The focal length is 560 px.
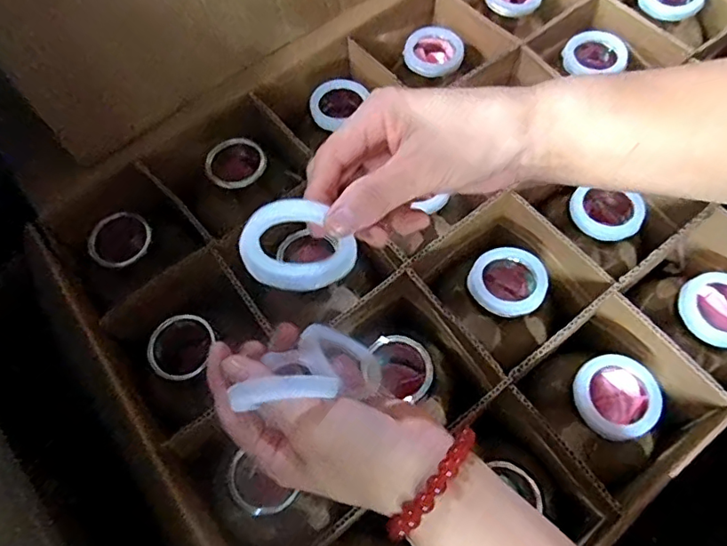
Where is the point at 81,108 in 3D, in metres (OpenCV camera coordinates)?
(-0.223, -0.130, 0.444)

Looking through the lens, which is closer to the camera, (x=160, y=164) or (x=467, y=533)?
(x=467, y=533)

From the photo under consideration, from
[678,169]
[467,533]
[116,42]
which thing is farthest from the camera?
[116,42]

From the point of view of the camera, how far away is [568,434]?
1.465ft

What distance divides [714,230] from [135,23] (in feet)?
1.602

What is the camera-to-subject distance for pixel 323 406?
28.1cm

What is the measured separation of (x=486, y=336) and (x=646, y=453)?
5.76 inches

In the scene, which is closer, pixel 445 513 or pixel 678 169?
pixel 445 513

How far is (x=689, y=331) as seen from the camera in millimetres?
421

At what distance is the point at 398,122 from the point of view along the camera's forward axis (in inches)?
11.04

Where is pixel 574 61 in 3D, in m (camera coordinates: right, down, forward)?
(0.199, -0.199, 0.528)

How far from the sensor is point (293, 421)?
280 mm

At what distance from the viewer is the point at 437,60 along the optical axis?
0.566 meters

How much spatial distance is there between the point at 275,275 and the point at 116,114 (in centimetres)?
25.6

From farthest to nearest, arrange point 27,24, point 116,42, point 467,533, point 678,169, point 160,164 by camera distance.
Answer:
1. point 160,164
2. point 116,42
3. point 27,24
4. point 678,169
5. point 467,533

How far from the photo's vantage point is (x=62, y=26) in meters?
0.408

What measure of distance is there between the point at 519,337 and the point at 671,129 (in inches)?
8.88

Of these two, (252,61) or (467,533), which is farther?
(252,61)

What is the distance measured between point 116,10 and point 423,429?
0.380 metres

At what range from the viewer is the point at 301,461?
28.2cm

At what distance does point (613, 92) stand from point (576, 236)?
19.8 centimetres

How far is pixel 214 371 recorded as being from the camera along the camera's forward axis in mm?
301

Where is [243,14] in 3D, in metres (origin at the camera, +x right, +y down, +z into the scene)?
(-0.105, -0.227, 0.493)
